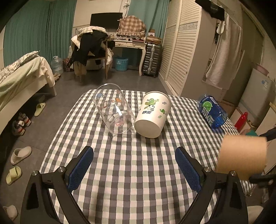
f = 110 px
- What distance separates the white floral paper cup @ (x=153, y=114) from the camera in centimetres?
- about 18.5 centimetres
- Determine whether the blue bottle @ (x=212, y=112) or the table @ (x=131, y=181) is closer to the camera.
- the table
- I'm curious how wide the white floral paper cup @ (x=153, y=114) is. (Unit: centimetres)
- about 5.6 centimetres
